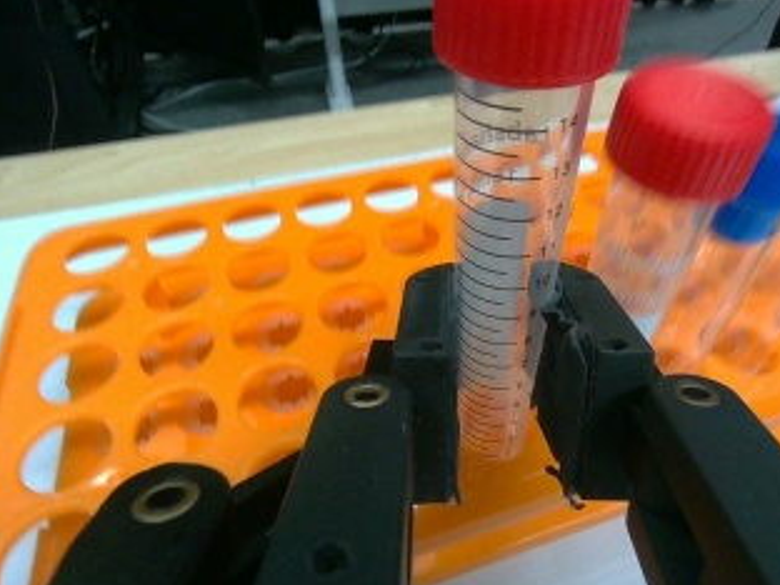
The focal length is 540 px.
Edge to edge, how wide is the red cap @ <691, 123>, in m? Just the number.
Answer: 0.019
